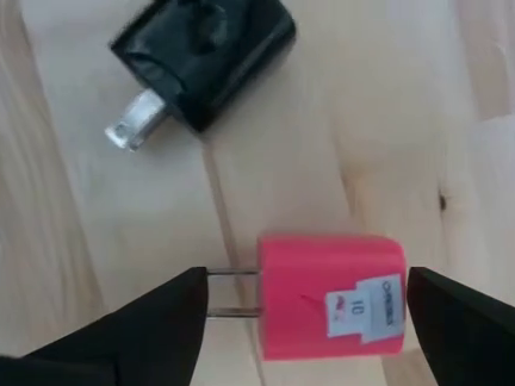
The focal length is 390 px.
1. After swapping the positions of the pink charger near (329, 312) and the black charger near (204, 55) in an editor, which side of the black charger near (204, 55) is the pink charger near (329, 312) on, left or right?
Left
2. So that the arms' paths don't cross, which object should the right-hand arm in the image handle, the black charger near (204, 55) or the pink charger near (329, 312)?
The pink charger
